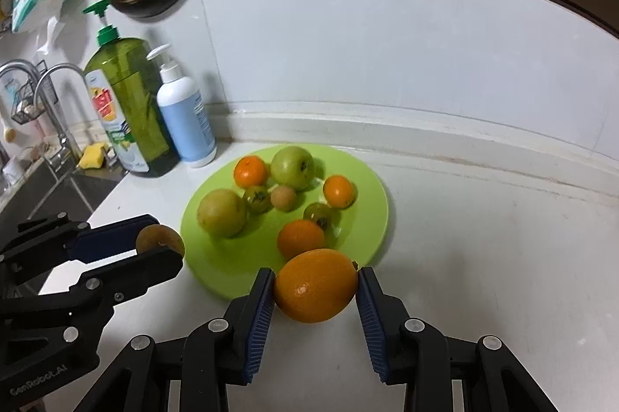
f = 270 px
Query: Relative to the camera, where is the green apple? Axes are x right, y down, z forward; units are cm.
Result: (-2.3, -3.6, 28.0)
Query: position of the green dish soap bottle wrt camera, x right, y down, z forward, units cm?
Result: (-25.0, -11.8, 29.6)
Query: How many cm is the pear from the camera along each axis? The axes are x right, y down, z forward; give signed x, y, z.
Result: (-8.8, 1.1, 24.1)
